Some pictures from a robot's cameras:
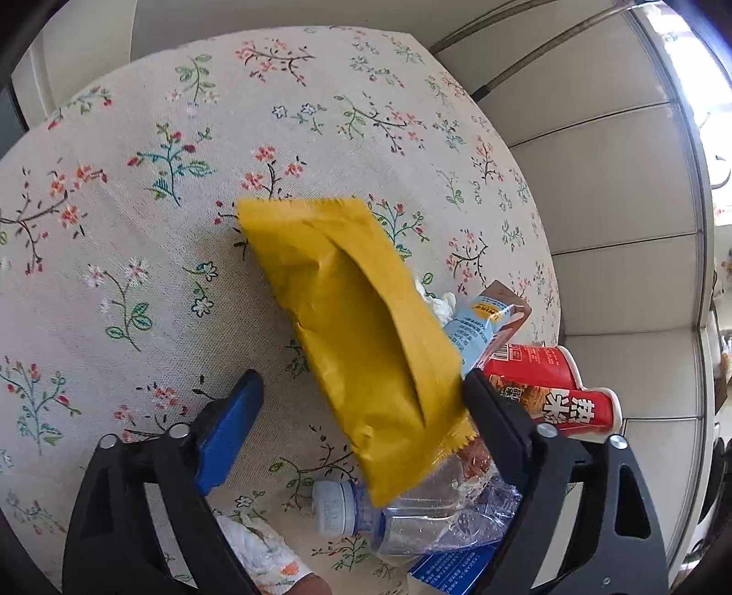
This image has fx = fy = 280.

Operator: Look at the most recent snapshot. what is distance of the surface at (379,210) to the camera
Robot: 16.3 centimeters
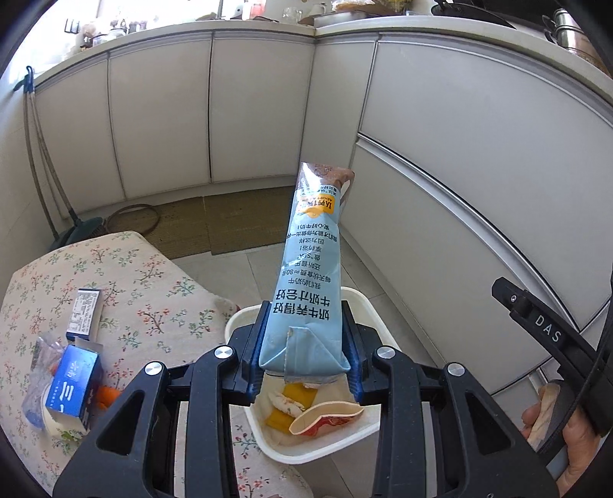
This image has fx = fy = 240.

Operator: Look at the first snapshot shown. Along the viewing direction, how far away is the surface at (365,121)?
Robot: 16.1 centimeters
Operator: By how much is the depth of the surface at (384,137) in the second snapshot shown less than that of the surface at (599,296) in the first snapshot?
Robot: 24.5 centimeters
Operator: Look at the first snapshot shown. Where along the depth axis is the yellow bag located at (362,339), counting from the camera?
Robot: 9.8 centimeters
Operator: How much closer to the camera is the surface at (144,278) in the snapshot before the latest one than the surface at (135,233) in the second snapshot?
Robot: 32.2 centimeters
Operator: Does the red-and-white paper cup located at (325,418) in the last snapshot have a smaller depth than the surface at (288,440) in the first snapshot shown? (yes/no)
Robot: no
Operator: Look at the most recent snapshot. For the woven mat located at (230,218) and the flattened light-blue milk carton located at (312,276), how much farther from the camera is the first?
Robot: 80.6 centimeters
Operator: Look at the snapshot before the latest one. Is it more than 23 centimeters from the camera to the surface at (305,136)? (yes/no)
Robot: no
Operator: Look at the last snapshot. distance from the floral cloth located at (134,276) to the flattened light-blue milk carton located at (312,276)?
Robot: 38.3 centimeters
